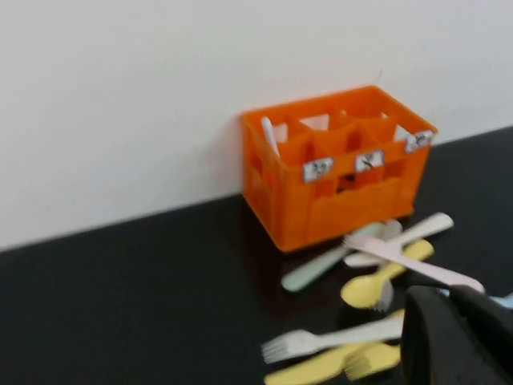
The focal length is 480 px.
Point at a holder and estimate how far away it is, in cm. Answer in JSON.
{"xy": [336, 169], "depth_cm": 51.9}
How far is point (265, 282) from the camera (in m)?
0.538
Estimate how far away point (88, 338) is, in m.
0.485
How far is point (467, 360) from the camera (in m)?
0.078
